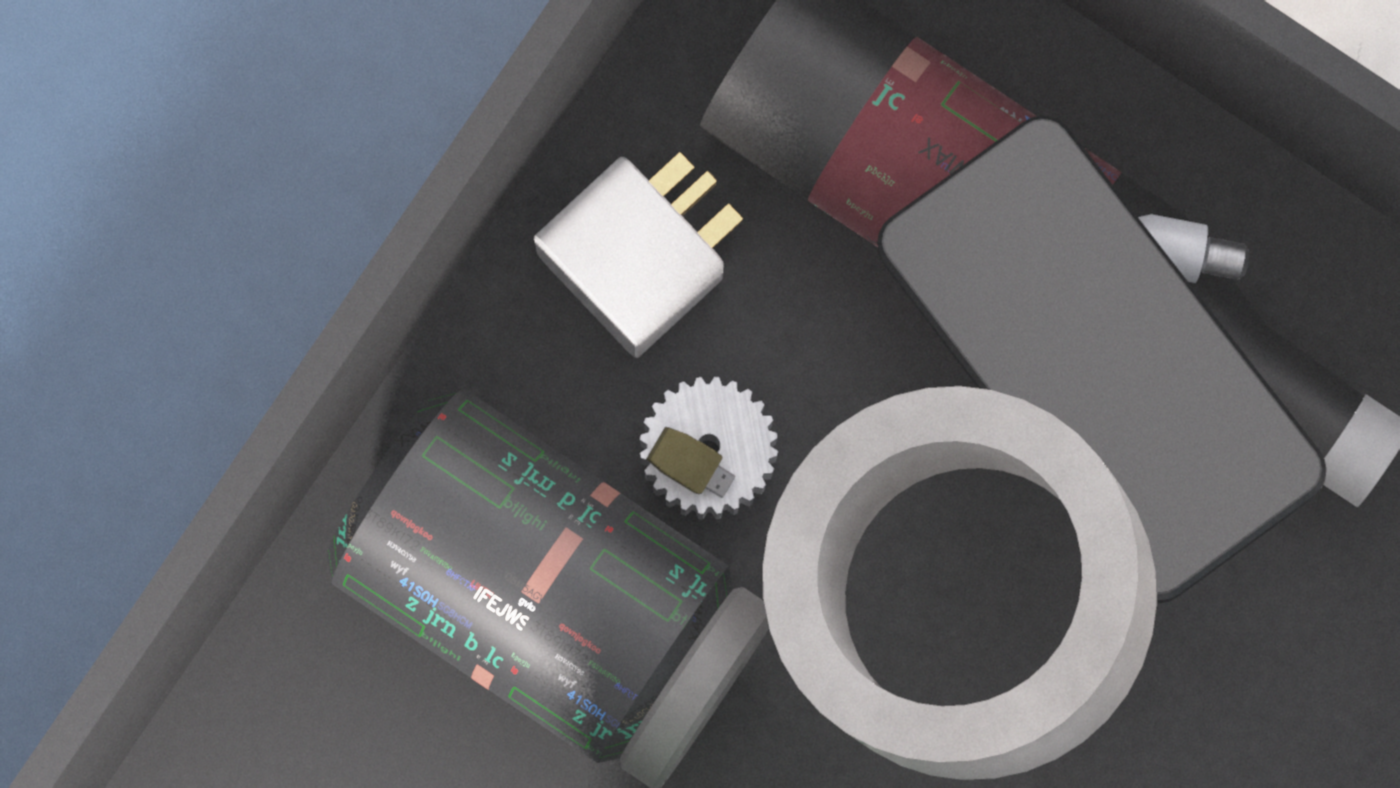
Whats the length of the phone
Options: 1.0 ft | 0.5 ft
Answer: 0.5 ft
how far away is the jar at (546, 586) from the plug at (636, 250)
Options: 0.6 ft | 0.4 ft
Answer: 0.4 ft
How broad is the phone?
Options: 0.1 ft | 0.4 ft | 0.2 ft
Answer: 0.2 ft
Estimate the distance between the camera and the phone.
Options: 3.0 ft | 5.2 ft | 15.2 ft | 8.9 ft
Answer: 5.2 ft
